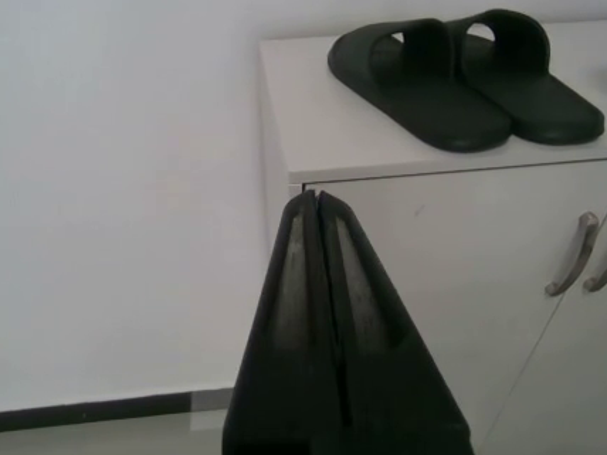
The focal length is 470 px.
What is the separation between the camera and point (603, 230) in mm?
421

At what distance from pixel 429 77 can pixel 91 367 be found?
806 millimetres

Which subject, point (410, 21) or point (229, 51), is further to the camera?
point (229, 51)

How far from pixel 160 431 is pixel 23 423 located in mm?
287

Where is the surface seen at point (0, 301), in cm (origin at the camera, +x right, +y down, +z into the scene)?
(-50.4, 12.2, 73.3)

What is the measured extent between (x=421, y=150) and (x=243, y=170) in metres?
0.366

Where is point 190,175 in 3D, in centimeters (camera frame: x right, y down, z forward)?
(-16.3, -7.5, 65.2)

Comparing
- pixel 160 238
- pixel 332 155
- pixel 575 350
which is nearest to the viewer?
pixel 332 155

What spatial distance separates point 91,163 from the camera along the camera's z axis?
61.6 centimetres

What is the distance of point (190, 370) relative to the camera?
92.8 cm

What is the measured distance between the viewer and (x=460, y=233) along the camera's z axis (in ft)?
1.266

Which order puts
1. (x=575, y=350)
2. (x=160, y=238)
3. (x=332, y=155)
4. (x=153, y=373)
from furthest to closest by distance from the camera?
(x=153, y=373) → (x=160, y=238) → (x=575, y=350) → (x=332, y=155)

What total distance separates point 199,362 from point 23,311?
0.337m

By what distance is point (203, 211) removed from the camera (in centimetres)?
69.4

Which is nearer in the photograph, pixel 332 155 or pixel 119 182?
pixel 332 155

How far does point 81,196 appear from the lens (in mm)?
643

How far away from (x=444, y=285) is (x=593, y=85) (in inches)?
9.48

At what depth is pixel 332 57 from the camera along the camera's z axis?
0.457 m

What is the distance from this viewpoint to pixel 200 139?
62.4 centimetres

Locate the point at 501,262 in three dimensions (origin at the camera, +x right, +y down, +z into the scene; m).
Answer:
(0.176, 0.032, 0.422)

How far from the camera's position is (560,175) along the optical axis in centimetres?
36.8

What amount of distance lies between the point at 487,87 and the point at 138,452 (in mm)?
903

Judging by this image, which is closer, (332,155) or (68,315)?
(332,155)
